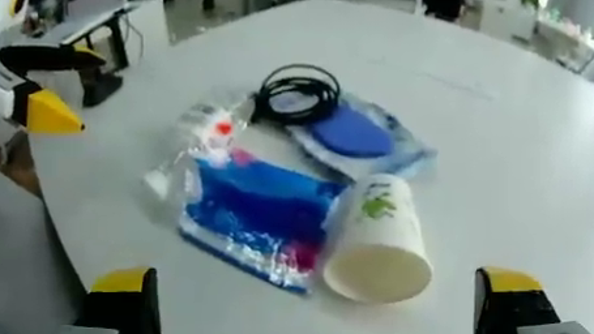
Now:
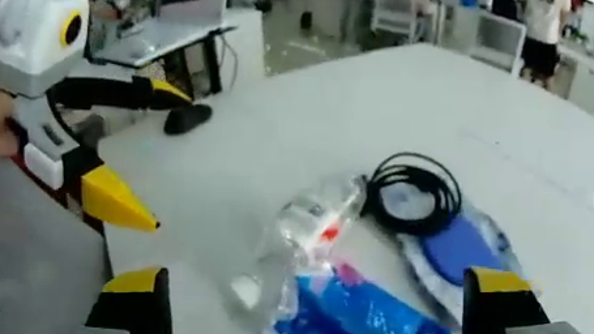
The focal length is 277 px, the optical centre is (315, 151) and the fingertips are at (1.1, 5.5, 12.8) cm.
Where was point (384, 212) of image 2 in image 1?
[272, 111]
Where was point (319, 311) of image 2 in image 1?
[220, 184]
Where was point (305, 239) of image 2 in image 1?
[200, 130]
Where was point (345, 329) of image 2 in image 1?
[244, 192]
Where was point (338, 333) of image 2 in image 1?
[242, 201]
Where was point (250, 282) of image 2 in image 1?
[159, 174]
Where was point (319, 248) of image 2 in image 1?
[214, 138]
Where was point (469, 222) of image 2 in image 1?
[356, 111]
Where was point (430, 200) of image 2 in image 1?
[314, 99]
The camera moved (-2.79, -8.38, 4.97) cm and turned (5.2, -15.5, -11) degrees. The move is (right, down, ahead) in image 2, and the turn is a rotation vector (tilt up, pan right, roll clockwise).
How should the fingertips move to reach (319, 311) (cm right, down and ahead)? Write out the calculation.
In image 1: (220, 184)
Lens distortion: too large to triangulate
Depth by eye ≈ 19.0 cm
Right of the camera ≈ 0.3 cm
Down from the camera ≈ 12.4 cm
Offset = (right, down, depth) - fingertips = (0.3, 12.4, 19.0) - (1.1, 5.5, 12.8) = (-0.8, 6.9, 6.2) cm
Would closing now pinch that exact spot? no
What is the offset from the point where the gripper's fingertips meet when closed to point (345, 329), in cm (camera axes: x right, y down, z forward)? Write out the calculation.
In image 1: (244, 192)
Lens distortion: too large to triangulate
Depth by eye ≈ 17.2 cm
Right of the camera ≈ 2.2 cm
Down from the camera ≈ 13.1 cm
Offset = (right, down, depth) - fingertips = (2.2, 13.1, 17.2) - (1.1, 5.5, 12.8) = (1.1, 7.6, 4.4) cm
Would closing now pinch that exact spot? no
